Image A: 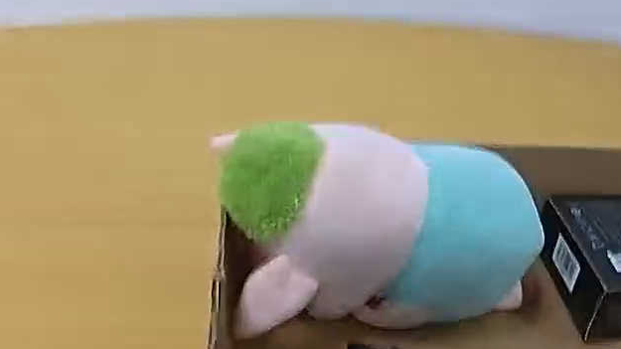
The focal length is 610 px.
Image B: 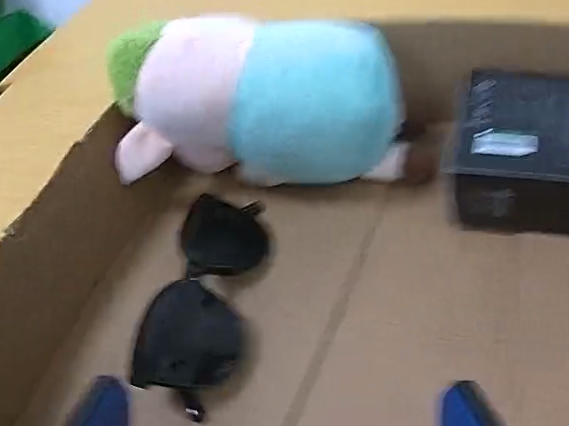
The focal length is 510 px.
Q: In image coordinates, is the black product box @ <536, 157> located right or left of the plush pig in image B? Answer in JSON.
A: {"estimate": "right"}
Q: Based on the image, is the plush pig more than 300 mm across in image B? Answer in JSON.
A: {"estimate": false}
